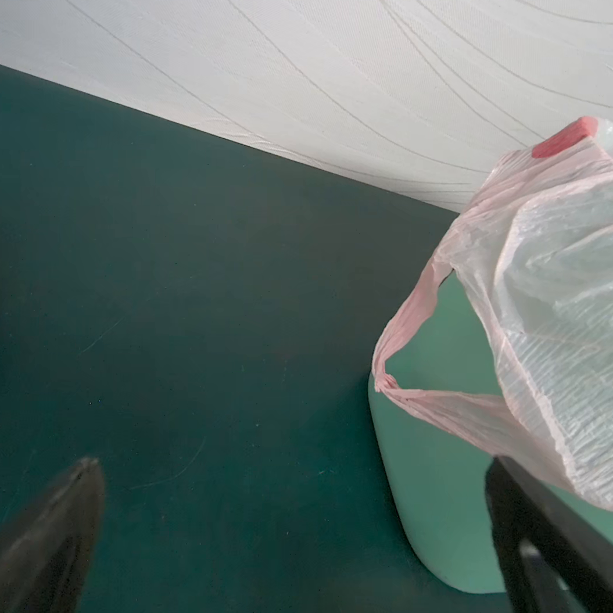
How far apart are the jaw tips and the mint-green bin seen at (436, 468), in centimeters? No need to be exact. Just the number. 21
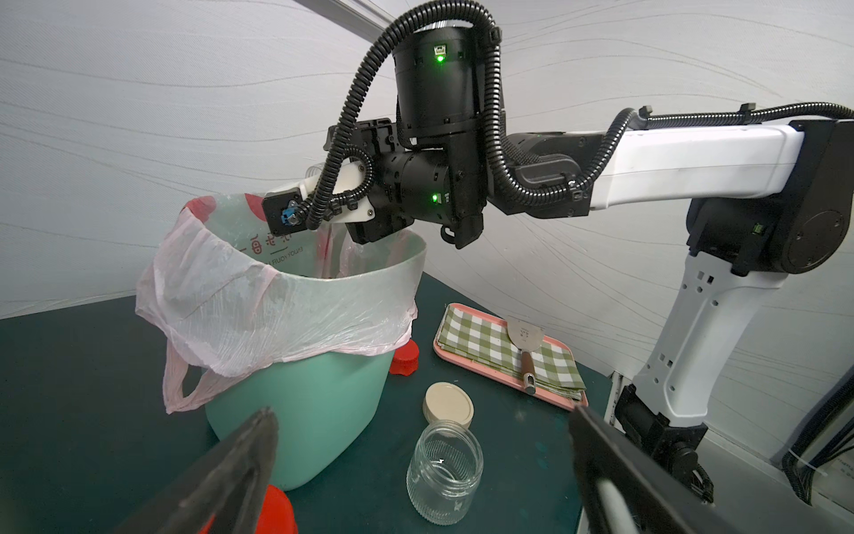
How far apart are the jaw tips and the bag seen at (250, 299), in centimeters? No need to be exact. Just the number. 18
